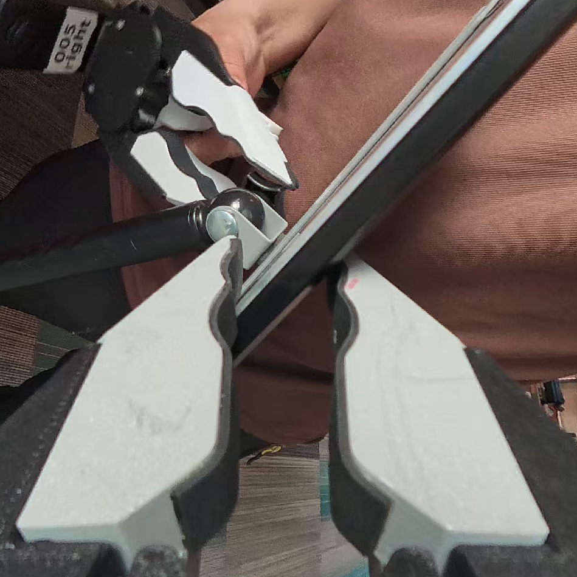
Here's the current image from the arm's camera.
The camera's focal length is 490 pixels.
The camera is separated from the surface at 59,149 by 1.39 meters.
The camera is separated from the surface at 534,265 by 0.27 meters.
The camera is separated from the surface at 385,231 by 0.30 meters.
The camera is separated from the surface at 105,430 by 0.08 meters.
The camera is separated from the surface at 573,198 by 0.25 meters.
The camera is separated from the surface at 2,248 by 0.57 meters.
